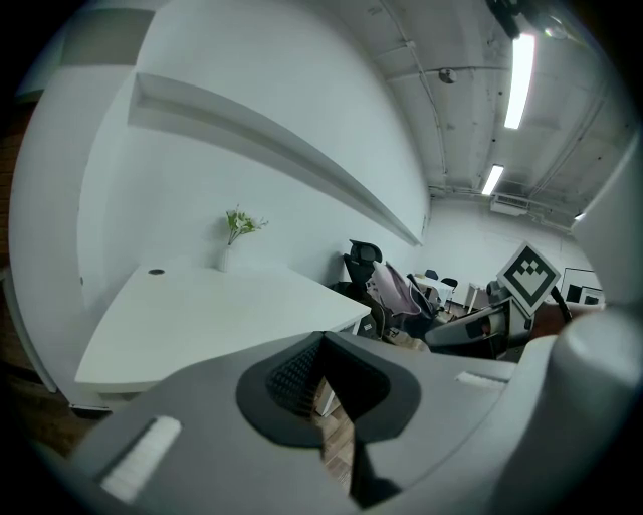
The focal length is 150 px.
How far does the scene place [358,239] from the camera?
4.936ft

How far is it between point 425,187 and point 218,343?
4137mm

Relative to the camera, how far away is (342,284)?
3.544ft

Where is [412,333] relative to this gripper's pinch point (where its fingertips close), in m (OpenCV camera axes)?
(0.130, 0.063, 0.086)

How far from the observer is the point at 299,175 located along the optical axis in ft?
2.856

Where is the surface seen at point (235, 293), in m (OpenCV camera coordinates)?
(-0.289, 0.123, 0.465)

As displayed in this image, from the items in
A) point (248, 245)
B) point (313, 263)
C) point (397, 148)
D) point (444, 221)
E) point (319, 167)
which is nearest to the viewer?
point (248, 245)

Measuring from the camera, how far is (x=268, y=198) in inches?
30.41

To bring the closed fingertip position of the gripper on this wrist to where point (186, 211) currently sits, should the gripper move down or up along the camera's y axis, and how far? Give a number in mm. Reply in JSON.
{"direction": "up", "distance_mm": 246}

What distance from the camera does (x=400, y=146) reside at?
5.089 feet

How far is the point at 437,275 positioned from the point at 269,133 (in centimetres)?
453.2

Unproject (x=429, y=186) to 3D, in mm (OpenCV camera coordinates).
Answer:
(2819, -1831, 3255)

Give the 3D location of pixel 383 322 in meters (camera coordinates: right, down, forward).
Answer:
(0.449, 0.476, 1.004)

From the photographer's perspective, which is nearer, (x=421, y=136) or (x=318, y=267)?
(x=318, y=267)

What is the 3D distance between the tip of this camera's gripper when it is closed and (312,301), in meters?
0.458

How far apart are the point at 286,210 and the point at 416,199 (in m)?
2.589

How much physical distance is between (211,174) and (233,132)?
0.782 feet

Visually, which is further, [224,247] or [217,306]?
[224,247]

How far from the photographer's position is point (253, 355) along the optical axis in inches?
2.80

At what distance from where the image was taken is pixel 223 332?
276mm

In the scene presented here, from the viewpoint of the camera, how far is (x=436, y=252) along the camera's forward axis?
3547 millimetres

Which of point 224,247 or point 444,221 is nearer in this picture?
point 224,247

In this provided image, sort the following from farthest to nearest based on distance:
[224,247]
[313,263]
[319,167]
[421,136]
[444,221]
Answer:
[444,221], [421,136], [313,263], [319,167], [224,247]

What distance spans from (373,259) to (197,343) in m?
1.044

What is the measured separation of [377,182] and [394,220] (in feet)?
2.798

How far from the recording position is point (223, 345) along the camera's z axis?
241 mm

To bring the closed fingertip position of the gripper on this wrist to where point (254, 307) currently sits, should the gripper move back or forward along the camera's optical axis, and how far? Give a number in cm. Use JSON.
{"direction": "forward", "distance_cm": 30.5}
